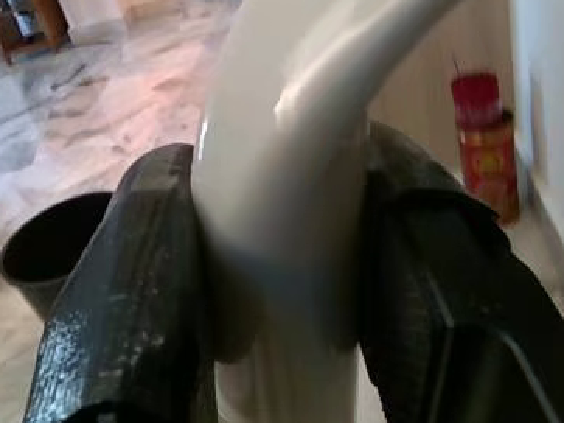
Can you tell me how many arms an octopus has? Eight arms
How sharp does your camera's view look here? The image is rather soft, with noticeable blur on the pale object in the middle.
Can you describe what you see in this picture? Two black gripper fingers are closed around a smooth, pale curved object above a marbled floor, with a dark open-topped container on the left and a red-lidded container on the right.
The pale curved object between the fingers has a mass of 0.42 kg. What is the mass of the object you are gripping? 0.42 kg
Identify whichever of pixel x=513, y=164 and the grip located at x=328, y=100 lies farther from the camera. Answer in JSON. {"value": "pixel x=513, y=164"}
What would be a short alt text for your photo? Black gripper holding a pale curved object
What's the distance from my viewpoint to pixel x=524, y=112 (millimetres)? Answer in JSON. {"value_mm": 1181}
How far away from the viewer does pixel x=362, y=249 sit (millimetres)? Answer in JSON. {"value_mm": 78}
